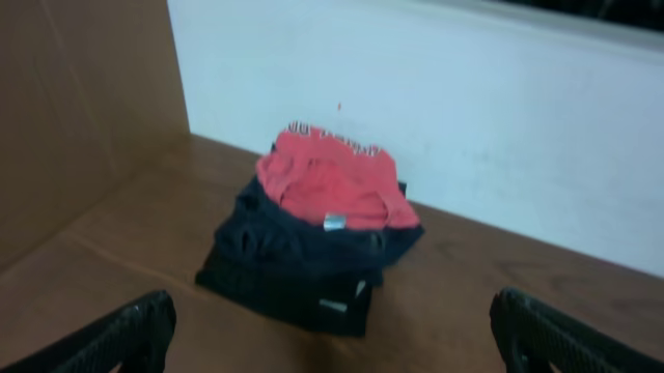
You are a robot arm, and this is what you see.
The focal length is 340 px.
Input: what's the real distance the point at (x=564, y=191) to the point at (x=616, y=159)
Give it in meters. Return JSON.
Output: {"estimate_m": 0.090}
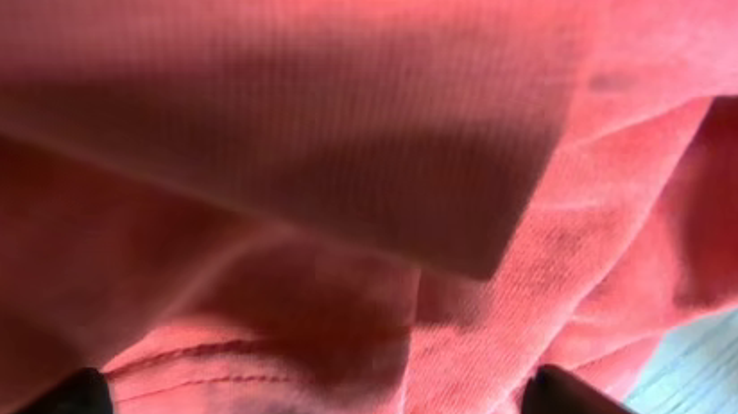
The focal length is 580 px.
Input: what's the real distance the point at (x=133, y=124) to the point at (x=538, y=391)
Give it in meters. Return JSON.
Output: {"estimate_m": 0.077}
